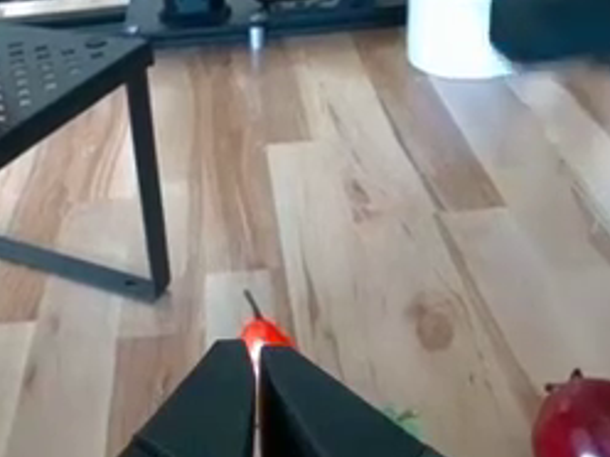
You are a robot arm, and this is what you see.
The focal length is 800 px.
Who's farther from the camera here, pixel (367, 168) or pixel (234, 1)?

pixel (234, 1)

What depth does the camera see pixel (348, 350) at in cm? A rough figure will do.

around 38 cm

Which is nearer in depth, pixel (190, 303) or pixel (306, 45)?

pixel (190, 303)

Find the distance between pixel (348, 28) and the camera. (in cm) A rough figure will do.

around 74 cm

How far away from the viewer does pixel (124, 136) sit in cm? A rough figure will do.

around 58 cm

Find the distance between pixel (190, 303) and pixel (348, 350). (in cm) A rough figure will do.

around 9 cm

